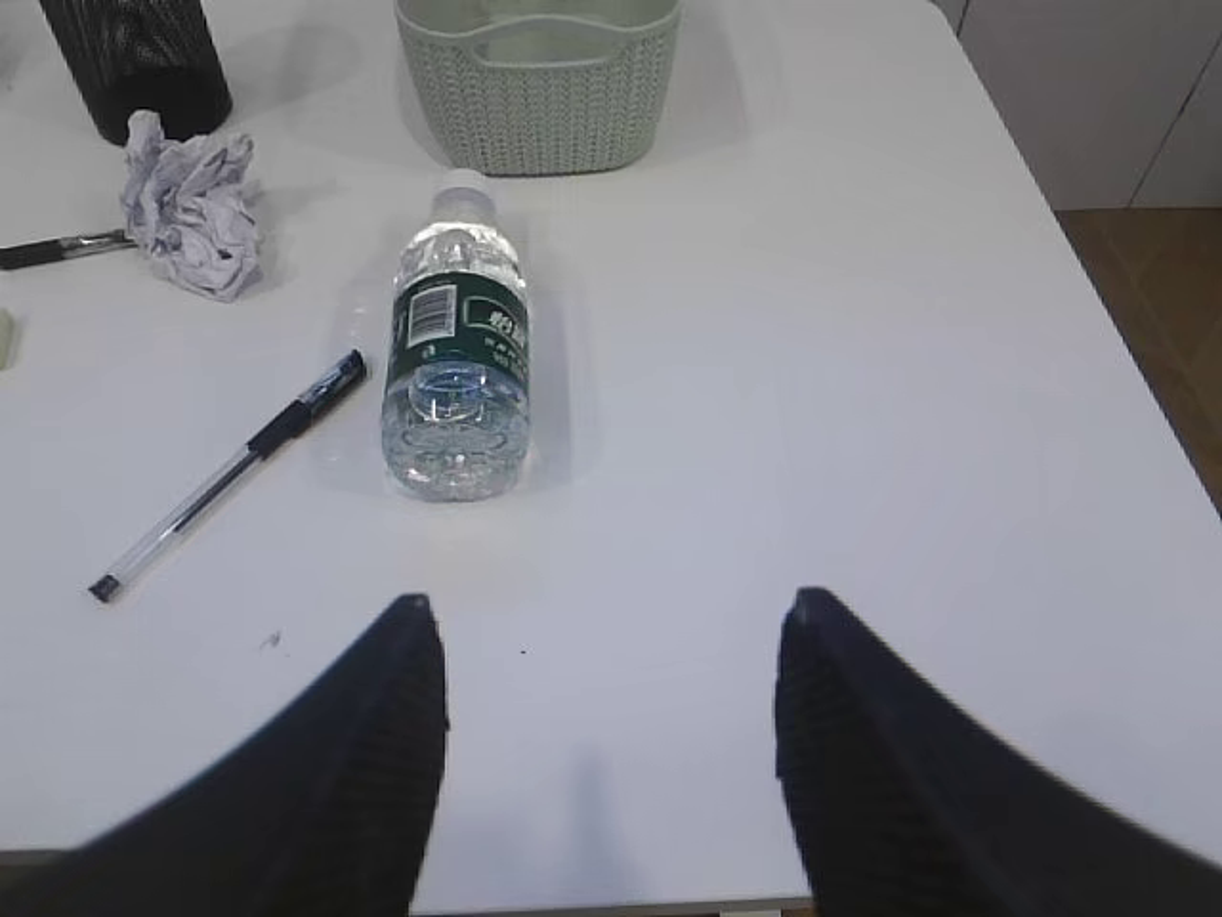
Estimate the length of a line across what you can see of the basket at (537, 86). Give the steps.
Actual size ≈ 13.4 cm
Edges: (417, 87), (665, 87)
Size in pixels = 665 - 417 = 248 px
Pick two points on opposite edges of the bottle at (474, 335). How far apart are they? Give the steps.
Actual size ≈ 5.7 cm
Edges: (392, 335), (527, 335)
Size in pixels = 527 - 392 = 135 px
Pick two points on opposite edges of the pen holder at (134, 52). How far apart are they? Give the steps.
Actual size ≈ 7.8 cm
Edges: (77, 82), (211, 38)
Size in pixels = √((211 - 77)² + (82 - 38)²) = 141 px
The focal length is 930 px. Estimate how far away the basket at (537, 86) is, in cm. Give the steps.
Distance = focal length · actual size / size in pixels = 930 · 13.4 / 248 = 50.2 cm
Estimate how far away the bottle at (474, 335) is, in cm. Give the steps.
Distance = focal length · actual size / size in pixels = 930 · 5.7 / 135 = 39.3 cm
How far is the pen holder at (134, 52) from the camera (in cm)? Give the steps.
Distance = focal length · actual size / size in pixels = 930 · 7.8 / 141 = 51.4 cm
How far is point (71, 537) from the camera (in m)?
0.390
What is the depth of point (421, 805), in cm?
10.4
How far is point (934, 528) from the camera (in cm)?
39.9
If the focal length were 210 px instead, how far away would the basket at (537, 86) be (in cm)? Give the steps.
Distance = focal length · actual size / size in pixels = 210 · 13.4 / 248 = 11.3 cm
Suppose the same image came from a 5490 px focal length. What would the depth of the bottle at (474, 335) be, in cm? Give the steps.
Distance = focal length · actual size / size in pixels = 5490 · 5.7 / 135 = 231.8 cm
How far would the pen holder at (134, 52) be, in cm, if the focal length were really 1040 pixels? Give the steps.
Distance = focal length · actual size / size in pixels = 1040 · 7.8 / 141 = 57.5 cm
